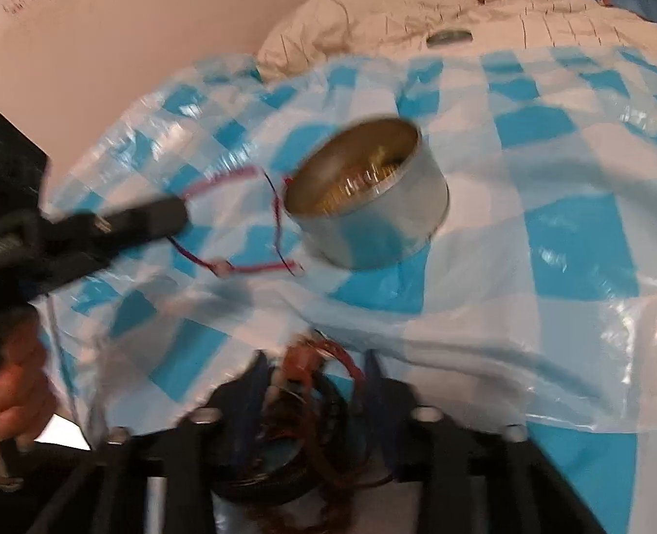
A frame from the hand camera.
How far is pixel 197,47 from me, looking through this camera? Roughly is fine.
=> Around 62 cm.
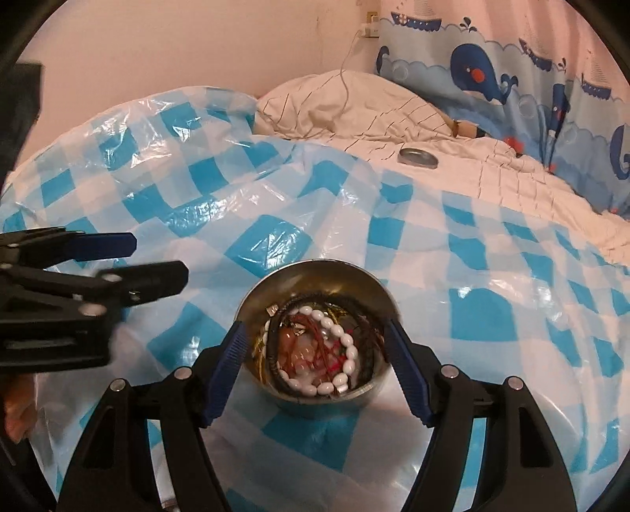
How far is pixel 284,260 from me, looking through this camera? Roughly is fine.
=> Around 20 cm.
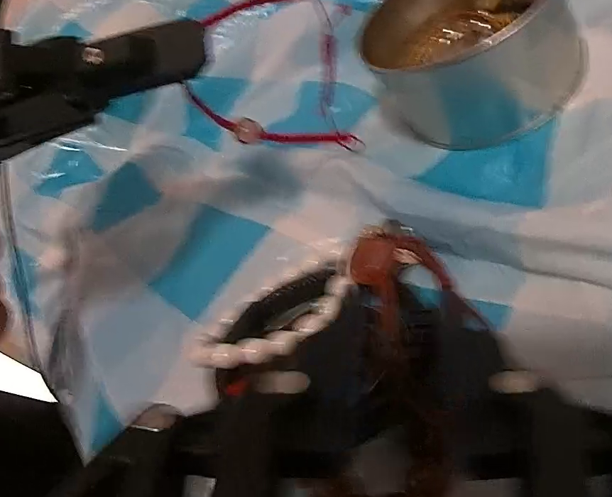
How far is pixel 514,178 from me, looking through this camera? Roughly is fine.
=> Around 15 cm.
